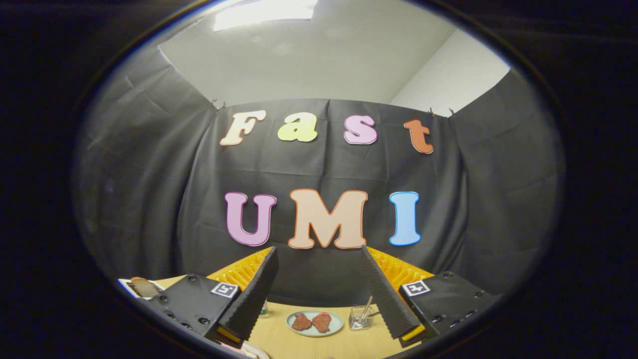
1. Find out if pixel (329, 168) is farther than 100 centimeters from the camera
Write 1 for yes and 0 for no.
0
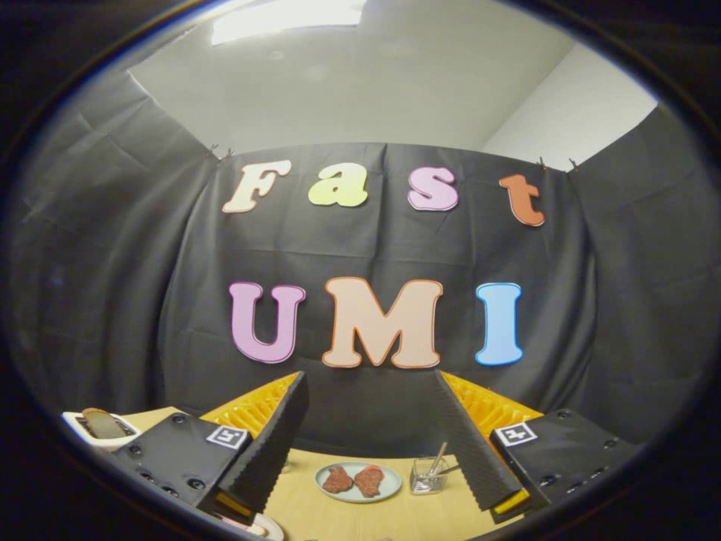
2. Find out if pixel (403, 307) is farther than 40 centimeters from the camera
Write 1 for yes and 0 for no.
1
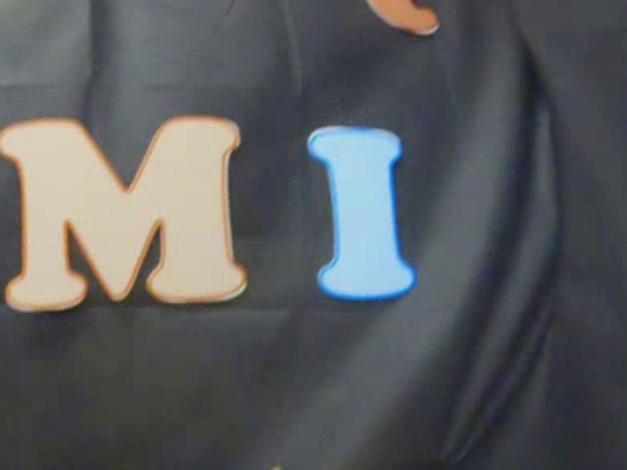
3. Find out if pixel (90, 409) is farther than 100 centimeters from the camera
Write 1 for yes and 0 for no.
0
